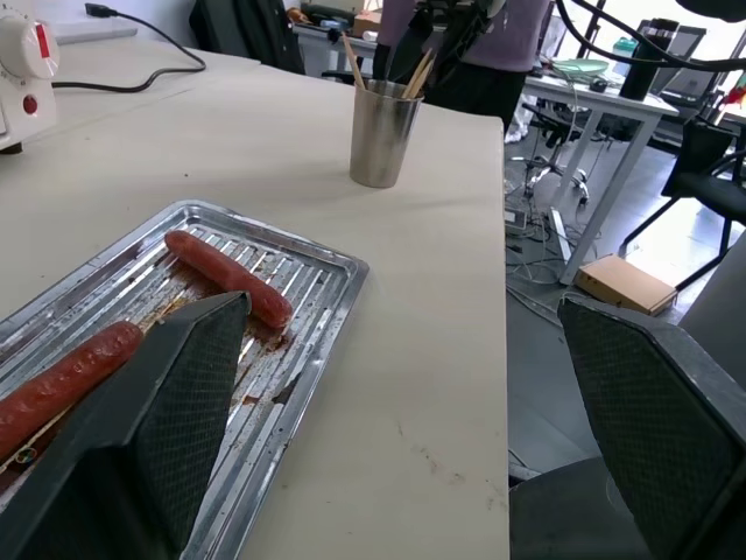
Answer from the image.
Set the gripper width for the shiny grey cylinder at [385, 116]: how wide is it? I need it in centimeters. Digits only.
5.1
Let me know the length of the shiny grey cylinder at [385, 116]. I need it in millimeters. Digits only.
93
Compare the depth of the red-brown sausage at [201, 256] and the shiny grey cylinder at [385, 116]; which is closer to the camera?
red-brown sausage
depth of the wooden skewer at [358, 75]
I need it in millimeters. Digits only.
408
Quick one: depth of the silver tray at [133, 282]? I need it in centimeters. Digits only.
25.0
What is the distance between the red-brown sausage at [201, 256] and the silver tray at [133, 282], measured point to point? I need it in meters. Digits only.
0.038
